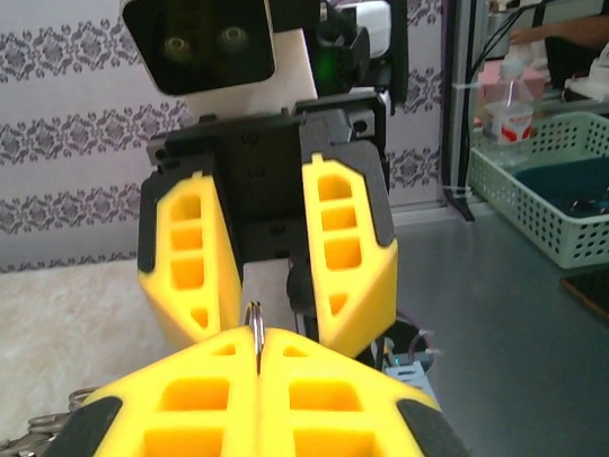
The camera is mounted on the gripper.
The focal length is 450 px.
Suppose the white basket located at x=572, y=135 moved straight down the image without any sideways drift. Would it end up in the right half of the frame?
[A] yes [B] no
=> A
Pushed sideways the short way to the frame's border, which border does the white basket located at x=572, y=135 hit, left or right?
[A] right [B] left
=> A
